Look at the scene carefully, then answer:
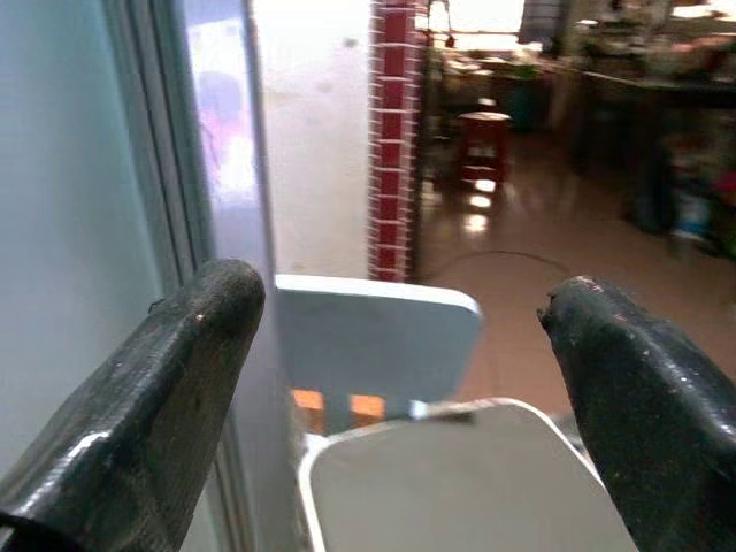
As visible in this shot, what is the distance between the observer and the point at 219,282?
8.8 cm

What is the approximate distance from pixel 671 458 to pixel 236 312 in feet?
0.24

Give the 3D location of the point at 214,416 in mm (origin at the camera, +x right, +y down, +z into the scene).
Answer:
(-26, 25, 79)

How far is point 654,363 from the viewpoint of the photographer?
6.8cm

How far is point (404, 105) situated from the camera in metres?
0.78

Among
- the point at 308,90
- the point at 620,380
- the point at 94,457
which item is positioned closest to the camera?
the point at 94,457

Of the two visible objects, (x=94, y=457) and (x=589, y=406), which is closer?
(x=94, y=457)

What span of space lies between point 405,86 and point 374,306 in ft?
1.37

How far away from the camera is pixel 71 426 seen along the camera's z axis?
0.185 ft

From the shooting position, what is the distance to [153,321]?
0.07 metres

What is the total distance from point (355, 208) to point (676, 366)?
821 millimetres

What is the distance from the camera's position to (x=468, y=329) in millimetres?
546

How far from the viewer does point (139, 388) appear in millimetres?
60

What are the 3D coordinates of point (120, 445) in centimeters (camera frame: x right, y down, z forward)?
(-3.0, 2.1, 5.6)

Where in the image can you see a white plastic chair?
[380, 339]

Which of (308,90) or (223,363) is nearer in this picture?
(223,363)

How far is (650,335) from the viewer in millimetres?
72

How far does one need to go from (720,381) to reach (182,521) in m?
0.08
